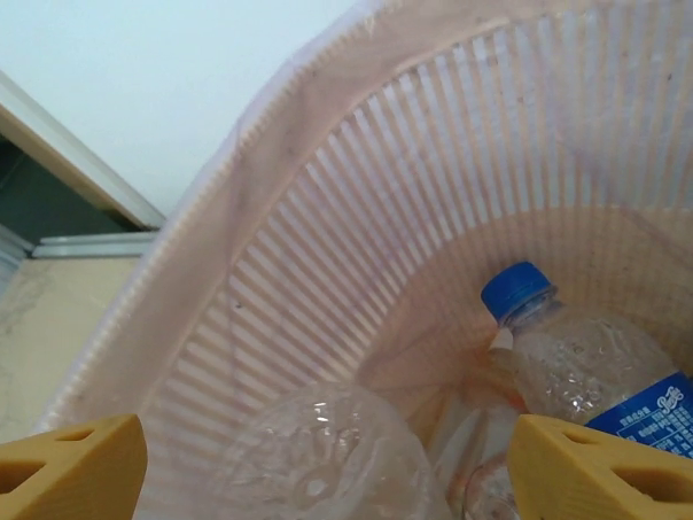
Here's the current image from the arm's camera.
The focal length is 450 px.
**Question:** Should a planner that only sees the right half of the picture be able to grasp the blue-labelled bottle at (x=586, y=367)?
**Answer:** Yes

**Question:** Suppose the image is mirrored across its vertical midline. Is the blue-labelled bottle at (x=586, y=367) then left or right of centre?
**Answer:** Left

